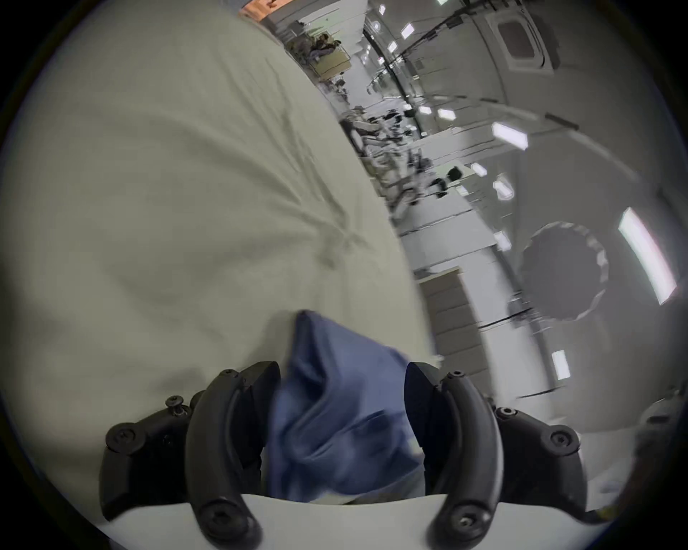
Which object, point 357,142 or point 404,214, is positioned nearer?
point 357,142

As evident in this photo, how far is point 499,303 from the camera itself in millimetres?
6400

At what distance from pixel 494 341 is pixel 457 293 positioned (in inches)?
269.90

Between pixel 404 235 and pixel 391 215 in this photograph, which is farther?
pixel 404 235

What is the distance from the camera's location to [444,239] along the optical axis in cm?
313.9

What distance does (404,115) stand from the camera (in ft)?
9.385

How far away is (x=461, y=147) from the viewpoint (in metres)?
4.707

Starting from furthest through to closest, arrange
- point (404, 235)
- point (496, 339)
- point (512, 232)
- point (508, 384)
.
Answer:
point (512, 232)
point (496, 339)
point (508, 384)
point (404, 235)

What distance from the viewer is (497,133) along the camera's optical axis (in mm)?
2986

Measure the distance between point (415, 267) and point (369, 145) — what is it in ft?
12.000

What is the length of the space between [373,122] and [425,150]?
2827 millimetres

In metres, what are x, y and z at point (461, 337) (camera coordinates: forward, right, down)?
(1.106, 0.734, 0.388)

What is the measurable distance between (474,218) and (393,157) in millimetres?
2064

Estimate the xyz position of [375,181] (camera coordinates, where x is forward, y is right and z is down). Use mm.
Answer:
(1486, 247, -748)

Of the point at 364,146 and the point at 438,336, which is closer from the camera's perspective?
the point at 438,336

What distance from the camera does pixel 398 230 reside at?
390.1 centimetres

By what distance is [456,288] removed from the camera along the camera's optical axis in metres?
1.339

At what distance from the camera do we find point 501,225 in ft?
24.543

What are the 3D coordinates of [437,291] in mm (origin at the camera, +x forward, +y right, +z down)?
(1411, 693, 116)

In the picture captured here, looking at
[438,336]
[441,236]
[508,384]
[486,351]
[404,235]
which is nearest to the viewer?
[486,351]

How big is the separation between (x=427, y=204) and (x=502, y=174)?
5442 millimetres

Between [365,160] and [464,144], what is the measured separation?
18.308 feet

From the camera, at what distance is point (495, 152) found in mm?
4481
